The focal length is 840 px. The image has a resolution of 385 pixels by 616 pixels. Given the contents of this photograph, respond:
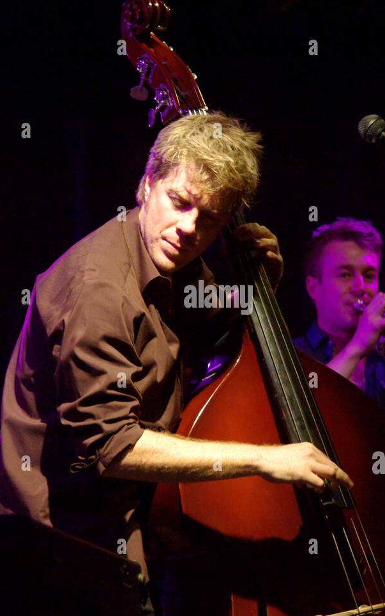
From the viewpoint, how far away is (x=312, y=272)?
388cm

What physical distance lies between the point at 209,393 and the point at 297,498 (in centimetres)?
37

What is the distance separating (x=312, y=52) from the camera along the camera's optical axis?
497 centimetres

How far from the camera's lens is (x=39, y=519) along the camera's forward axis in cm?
229

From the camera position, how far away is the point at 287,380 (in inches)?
94.1

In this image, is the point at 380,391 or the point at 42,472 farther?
the point at 380,391

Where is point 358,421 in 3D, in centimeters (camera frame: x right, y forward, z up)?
(50, 254, -35)

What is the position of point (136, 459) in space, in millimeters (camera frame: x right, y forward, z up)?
(-138, 2064, -372)

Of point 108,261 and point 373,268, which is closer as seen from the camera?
point 108,261

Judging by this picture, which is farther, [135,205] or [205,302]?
[135,205]

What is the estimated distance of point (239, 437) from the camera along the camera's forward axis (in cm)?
230

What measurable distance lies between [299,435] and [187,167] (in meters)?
0.81

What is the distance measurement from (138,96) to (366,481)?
1418 mm

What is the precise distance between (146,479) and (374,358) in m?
1.93

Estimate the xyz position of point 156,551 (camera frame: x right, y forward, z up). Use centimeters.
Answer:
(-10, 224, -65)

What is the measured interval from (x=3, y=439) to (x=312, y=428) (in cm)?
87

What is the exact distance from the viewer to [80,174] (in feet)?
16.9

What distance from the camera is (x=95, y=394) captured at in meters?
2.07

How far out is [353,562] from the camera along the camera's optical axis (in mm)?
2196

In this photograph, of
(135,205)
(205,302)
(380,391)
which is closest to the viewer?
(205,302)

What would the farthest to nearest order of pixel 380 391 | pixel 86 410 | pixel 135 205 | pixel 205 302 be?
1. pixel 135 205
2. pixel 380 391
3. pixel 205 302
4. pixel 86 410

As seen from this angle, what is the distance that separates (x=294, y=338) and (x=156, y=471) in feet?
8.09

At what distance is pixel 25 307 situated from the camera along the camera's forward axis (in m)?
4.94
